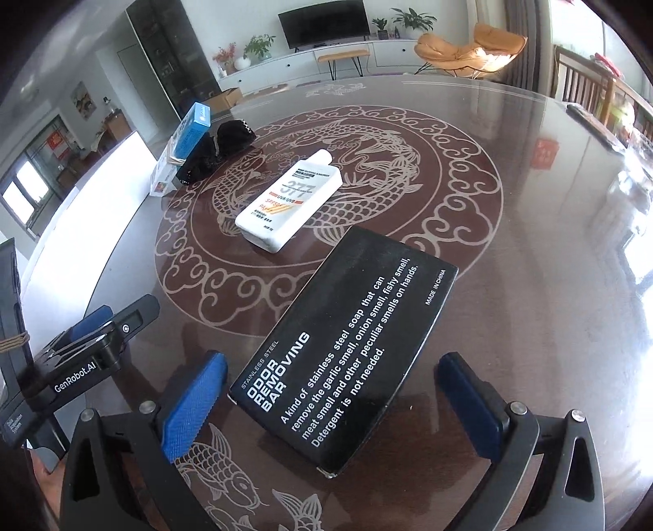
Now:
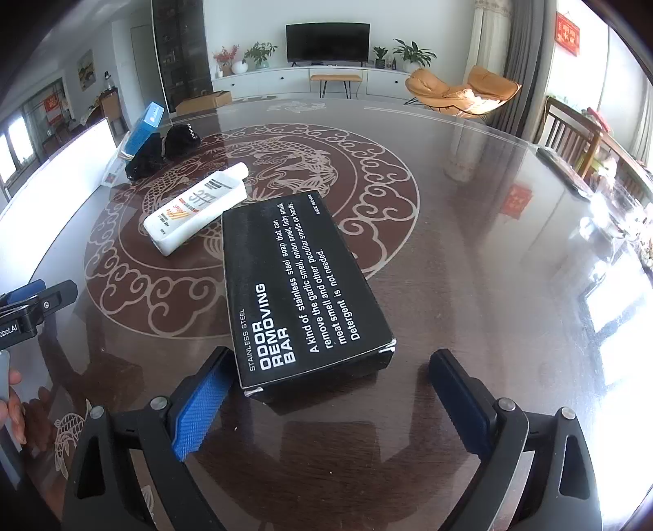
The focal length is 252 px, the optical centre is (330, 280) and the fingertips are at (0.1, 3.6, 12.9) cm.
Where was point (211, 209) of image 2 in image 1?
[315, 199]
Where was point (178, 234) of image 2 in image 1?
[287, 228]
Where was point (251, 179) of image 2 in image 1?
[335, 164]
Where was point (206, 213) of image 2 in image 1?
[311, 203]
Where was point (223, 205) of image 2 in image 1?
[325, 193]
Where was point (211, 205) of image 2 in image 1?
[314, 195]
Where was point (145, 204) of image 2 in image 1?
[217, 204]
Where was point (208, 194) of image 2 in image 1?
[302, 184]
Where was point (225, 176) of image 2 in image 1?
[312, 164]
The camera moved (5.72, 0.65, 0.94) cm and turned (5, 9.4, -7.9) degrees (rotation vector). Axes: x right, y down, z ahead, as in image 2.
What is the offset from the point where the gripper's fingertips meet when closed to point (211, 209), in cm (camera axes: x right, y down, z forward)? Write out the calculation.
Match in image 1: (315, 199)
Lens distortion: too large to triangulate
Depth ≈ 17.0 cm
Right of the camera ≈ -9.0 cm
Down from the camera ≈ -5.4 cm
Offset = (right, down, depth) - fingertips = (-9.0, -5.4, 17.0) - (0.1, 3.6, 12.9) = (-9.1, -9.0, 4.1) cm
Between the fingers? no
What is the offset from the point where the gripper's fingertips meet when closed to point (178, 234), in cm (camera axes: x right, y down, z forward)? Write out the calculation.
Match in image 1: (287, 228)
Lens distortion: too large to triangulate
Depth ≈ 15.6 cm
Right of the camera ≈ -11.0 cm
Down from the camera ≈ -3.4 cm
Offset = (right, down, depth) - fingertips = (-11.0, -3.4, 15.6) - (0.1, 3.6, 12.9) = (-11.1, -7.0, 2.7) cm
Between the fingers? no
